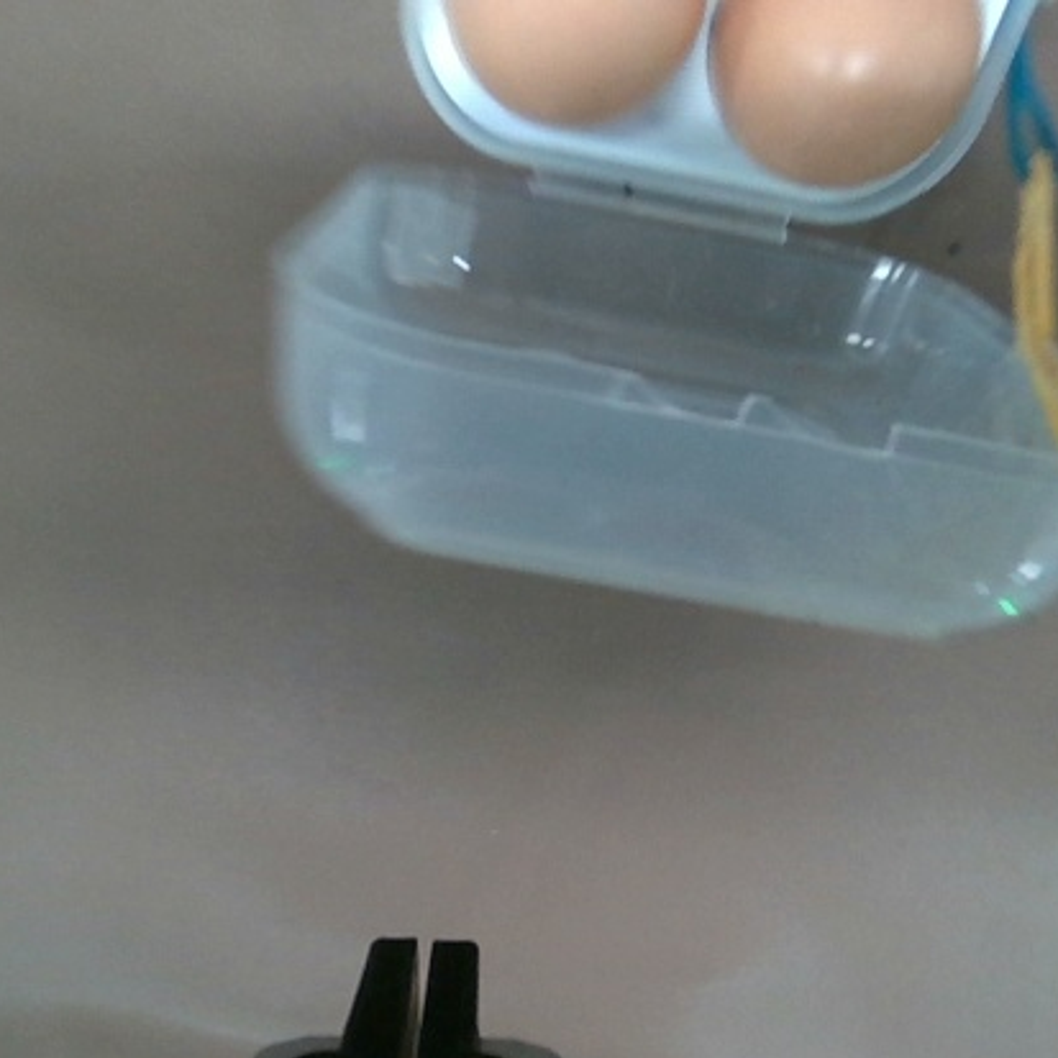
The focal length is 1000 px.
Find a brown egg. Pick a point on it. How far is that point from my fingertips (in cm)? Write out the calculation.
Where the fingertips would meet: at (424, 1001), depth ≈ 16.4 cm
Brown egg: at (841, 90), depth ≈ 15.0 cm
Ahead = object depth − fingertip depth = 15.0 − 16.4 = -1.4 cm
Right of the fingertips ≈ 6.4 cm
Down from the fingertips ≈ -14.4 cm
Straight-line distance = √(ahead² + right² + down²) = √((-1.4)² + 6.4² + (-14.4)²) = 15.8 cm
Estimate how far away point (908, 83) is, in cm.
14.9
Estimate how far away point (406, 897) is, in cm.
37.2
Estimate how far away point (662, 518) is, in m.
0.218
